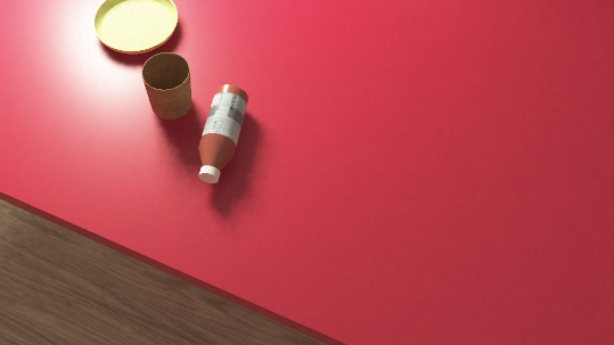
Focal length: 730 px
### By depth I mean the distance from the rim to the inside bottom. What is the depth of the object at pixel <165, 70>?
3.3 inches

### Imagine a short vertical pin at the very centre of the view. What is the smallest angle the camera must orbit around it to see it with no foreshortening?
60 degrees

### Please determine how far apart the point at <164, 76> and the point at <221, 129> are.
6.3 inches

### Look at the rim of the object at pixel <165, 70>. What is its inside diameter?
2.9 inches

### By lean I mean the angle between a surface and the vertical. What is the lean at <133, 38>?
90 degrees

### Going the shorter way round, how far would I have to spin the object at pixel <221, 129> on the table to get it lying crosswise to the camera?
80 degrees

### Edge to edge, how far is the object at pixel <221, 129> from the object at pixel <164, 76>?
1.5 inches

